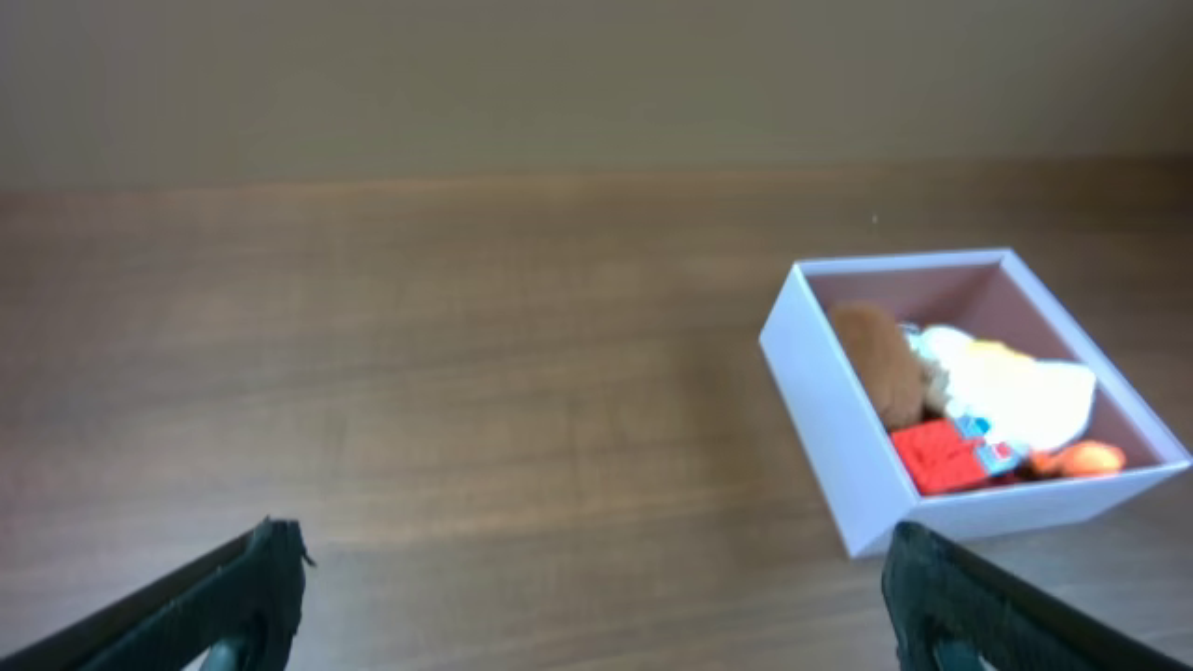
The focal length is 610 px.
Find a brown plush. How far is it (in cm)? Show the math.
Position in the image: (867, 328)
Edge pixels: (854, 305), (916, 422)
Size in the image = sqrt((916 - 854)^2 + (422 - 305)^2) = 132 px
Physical size: about 9.2 cm
Distance from the camera = focal length * physical size / size in the image = 610 * 9.2 / 132 = 42.5 cm
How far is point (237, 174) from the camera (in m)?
0.588
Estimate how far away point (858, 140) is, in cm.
68.7
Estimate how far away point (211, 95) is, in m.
0.529
